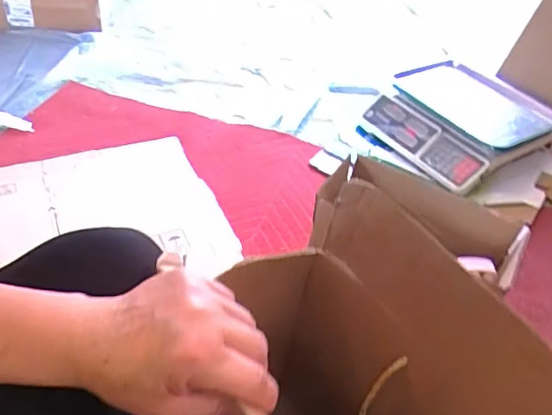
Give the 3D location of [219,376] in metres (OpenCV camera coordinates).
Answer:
(-0.029, 0.087, 0.261)

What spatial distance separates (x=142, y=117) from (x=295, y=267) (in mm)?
925

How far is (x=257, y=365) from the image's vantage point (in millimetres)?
280

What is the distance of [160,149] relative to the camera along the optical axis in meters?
1.17

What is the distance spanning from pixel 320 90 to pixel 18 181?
0.84 m

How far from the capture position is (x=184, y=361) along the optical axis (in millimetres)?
255

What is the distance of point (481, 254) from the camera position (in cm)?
75.9

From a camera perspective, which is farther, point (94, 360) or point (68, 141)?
point (68, 141)

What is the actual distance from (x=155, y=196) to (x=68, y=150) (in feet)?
0.88

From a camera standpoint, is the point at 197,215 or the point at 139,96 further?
the point at 139,96

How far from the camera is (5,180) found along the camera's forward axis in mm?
1015

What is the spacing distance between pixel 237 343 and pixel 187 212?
2.694 ft

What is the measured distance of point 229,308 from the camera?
30.0 centimetres

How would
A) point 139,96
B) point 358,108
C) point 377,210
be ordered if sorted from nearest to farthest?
point 377,210, point 139,96, point 358,108

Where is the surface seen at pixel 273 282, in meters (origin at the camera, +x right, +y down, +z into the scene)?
(-0.003, 0.072, 0.487)

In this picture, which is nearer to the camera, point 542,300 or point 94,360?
point 94,360

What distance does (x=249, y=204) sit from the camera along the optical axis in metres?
1.07

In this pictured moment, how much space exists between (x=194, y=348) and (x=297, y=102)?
129.2 centimetres

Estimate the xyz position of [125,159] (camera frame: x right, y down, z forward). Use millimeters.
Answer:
(-339, -108, 1119)

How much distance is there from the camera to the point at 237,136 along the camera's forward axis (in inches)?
49.04

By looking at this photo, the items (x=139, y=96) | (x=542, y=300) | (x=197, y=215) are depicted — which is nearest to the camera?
(x=542, y=300)

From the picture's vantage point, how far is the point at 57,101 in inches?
49.10

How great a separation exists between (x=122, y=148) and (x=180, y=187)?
177 mm
